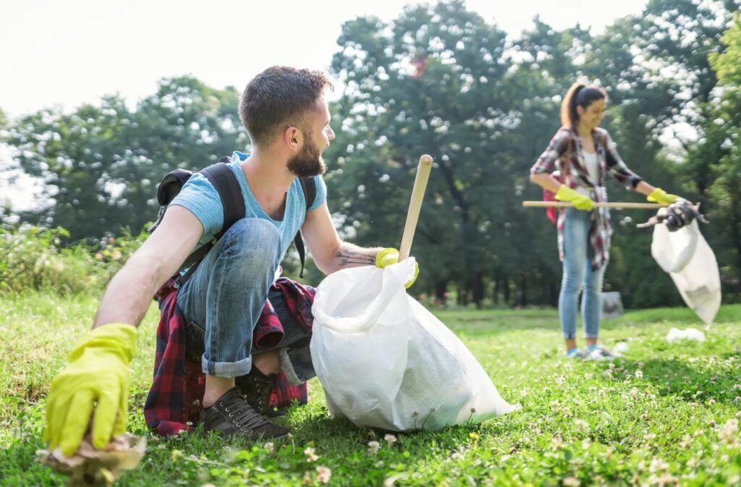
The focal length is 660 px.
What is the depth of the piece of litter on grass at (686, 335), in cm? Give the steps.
Edges: (666, 335), (705, 335)
Real size ≈ 29.9 cm
Size in the image = 705 - 666 = 39 px
Distance from the camera = focal length * real size / size in the image = 660 * 29.9 / 39 = 506.0 cm
